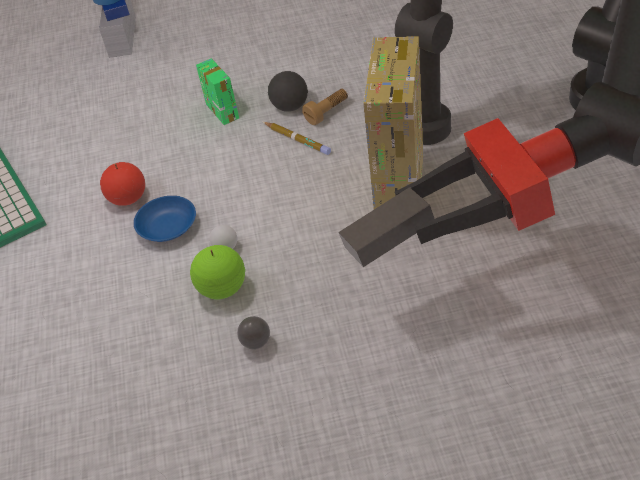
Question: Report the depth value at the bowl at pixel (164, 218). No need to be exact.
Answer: It's 1.3 m away.

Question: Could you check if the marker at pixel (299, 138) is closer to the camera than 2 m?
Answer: yes

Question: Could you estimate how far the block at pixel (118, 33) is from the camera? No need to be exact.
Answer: The depth is 1.6 m.

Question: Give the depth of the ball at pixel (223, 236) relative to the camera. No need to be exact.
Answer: That's 1.2 m.

